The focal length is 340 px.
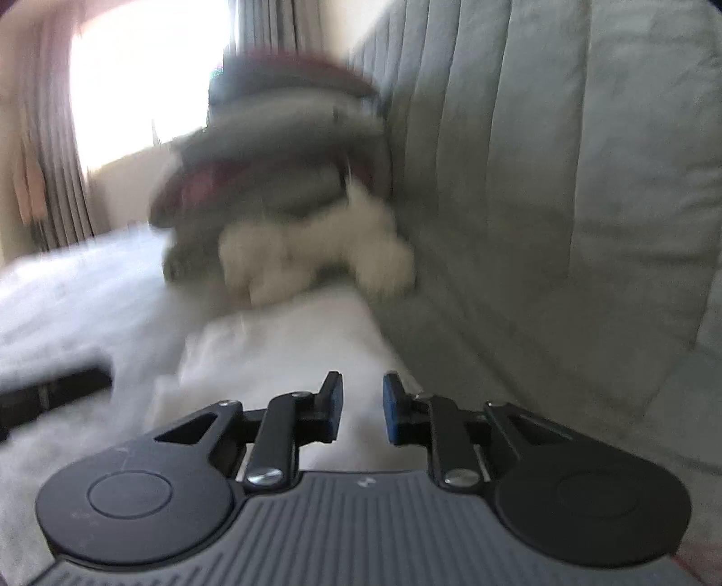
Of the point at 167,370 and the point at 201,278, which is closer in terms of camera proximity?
the point at 167,370

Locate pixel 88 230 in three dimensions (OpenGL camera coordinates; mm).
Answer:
(-2142, 529, -1914)

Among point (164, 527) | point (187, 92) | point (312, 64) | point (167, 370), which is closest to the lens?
point (164, 527)

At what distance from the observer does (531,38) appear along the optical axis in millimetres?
246

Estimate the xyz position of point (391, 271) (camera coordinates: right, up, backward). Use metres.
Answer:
(0.033, 0.033, -0.402)

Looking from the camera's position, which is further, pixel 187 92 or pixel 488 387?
pixel 187 92

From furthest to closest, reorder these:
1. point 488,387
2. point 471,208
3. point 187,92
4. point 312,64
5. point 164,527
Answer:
point 187,92
point 312,64
point 471,208
point 488,387
point 164,527

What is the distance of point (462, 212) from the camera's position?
0.430m

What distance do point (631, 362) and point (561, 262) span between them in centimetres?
12.2

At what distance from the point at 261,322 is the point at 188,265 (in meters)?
0.433

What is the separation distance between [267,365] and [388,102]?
0.692 metres

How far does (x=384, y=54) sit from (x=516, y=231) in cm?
72.6

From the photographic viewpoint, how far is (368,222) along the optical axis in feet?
1.473

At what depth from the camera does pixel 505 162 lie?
1.059 feet

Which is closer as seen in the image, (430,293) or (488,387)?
(488,387)

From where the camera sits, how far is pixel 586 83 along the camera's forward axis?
7.60 inches

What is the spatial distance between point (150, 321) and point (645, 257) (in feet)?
1.968

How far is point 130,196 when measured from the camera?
2.017 metres

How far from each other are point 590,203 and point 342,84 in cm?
57.9

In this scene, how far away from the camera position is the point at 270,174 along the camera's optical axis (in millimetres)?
607

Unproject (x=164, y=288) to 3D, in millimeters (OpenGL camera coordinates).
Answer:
(-385, 20, -566)

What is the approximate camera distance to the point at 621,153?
0.175 m

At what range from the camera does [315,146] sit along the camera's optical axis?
1.987 feet
